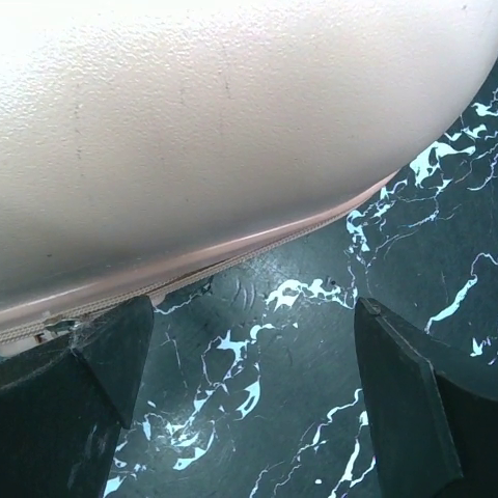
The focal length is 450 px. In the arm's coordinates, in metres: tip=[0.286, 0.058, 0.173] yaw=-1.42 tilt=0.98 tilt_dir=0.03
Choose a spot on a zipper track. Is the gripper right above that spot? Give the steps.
Zipper track: at (200, 274)
Where the gripper would land: (220, 302)
Gap right in the picture ≈ -0.015 m
Gap up in the picture ≈ 0.013 m
Picture right, in the arm's axes = (cos(yaw), sin(yaw)) = (cos(-1.42), sin(-1.42)) = (0.150, -0.989)
Picture up, in the arm's axes = (-sin(yaw), cos(yaw)) = (0.989, 0.150)
Move = gap right × picture right + gap up × picture up = -0.015 × (0.150, -0.989) + 0.013 × (0.989, 0.150) = (0.011, 0.017) m
Goal = tip + move = (0.286, 0.058) + (0.011, 0.017) = (0.297, 0.075) m
Distance to move = √(0.011² + 0.017²) = 0.02025 m
Lined up (within 0.02 m)? 0.02025 ≥ 0.02, so no
